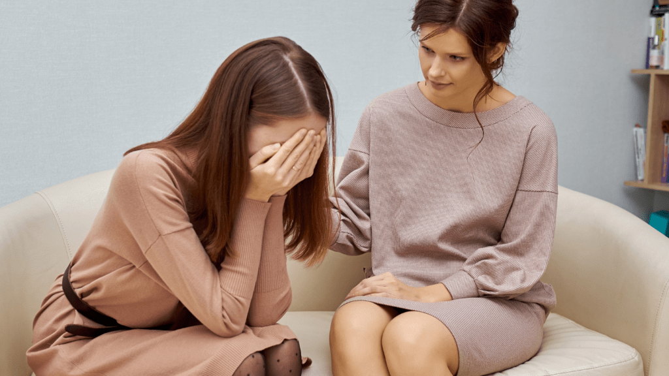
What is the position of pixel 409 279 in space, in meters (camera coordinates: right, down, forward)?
(0.19, 0.23, 1.39)

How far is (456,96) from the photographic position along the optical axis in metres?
1.38

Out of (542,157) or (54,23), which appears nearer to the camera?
(542,157)

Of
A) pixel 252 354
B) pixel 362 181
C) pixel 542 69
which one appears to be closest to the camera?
pixel 252 354

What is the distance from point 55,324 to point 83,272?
13 centimetres

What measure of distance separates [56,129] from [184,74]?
44 centimetres

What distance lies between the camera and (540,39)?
2.33 metres

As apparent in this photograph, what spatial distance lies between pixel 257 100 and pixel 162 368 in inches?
20.3

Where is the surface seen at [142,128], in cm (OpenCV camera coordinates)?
(-65, -20, 182)

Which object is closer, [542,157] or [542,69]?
[542,157]

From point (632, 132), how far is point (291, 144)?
228 centimetres

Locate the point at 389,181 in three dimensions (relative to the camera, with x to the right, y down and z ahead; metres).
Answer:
(0.14, -0.02, 1.44)

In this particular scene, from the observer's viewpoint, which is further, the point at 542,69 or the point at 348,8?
the point at 542,69

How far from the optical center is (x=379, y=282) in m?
1.29

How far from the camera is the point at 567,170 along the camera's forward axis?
2531 mm

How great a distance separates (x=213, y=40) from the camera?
1849 millimetres

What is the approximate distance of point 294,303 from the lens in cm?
165

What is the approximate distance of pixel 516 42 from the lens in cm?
229

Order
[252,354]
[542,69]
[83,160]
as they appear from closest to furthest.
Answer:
[252,354]
[83,160]
[542,69]

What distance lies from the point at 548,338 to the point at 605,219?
378 millimetres

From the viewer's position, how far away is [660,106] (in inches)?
100.0

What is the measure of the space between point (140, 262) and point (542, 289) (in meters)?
0.97

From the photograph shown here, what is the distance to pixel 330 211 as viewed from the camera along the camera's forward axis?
1276 millimetres
